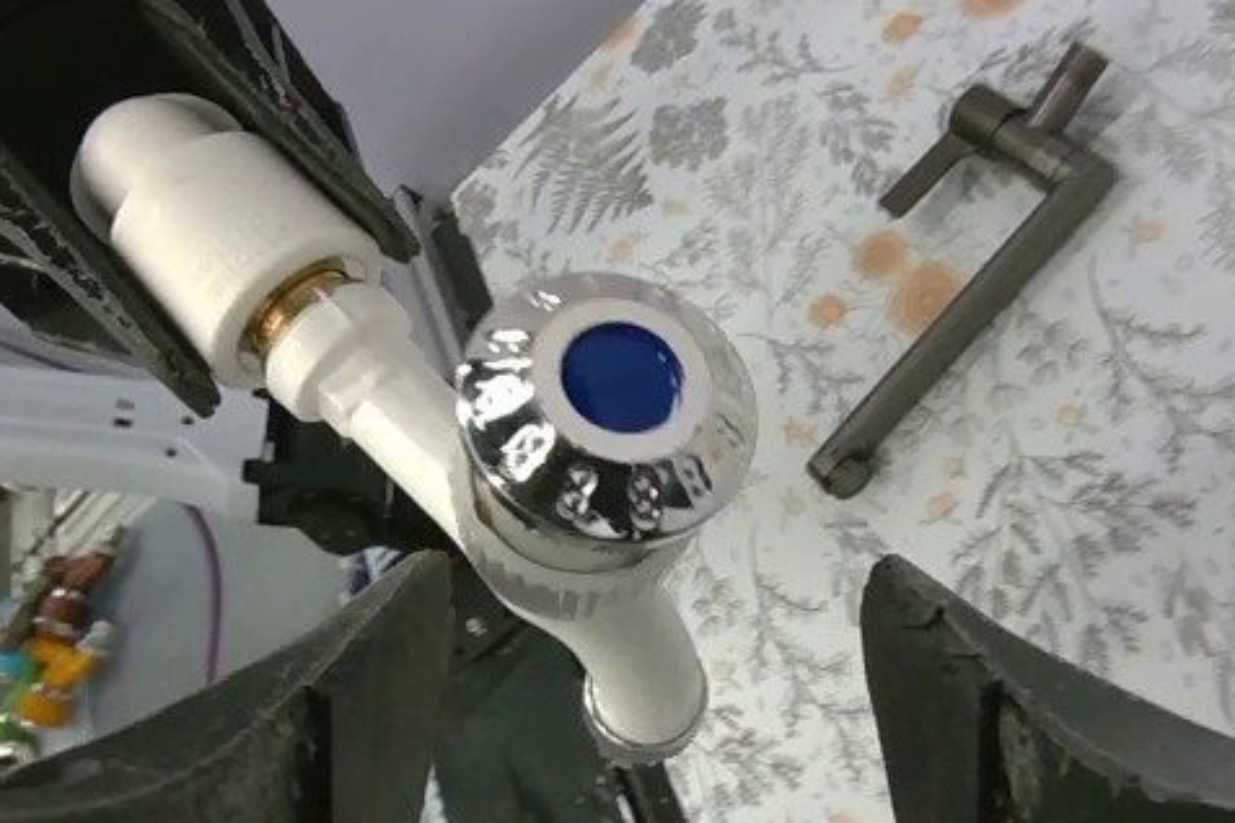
1. Scanning the photo from right to left, which object comes up first: the shiny silver cap seen at x=607, y=415 or the faucet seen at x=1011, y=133?
the faucet
2. To bring the shiny silver cap seen at x=607, y=415 horizontally closer to the faucet, is moving it rightward in the image the wrong way?
no
3. If the shiny silver cap seen at x=607, y=415 and the faucet were towed in a line straight toward the camera, would the shiny silver cap seen at x=607, y=415 be in front?
yes
4. If both were identical tools, which would look smaller to this wrist camera, the faucet or the shiny silver cap seen at x=607, y=415?
the faucet
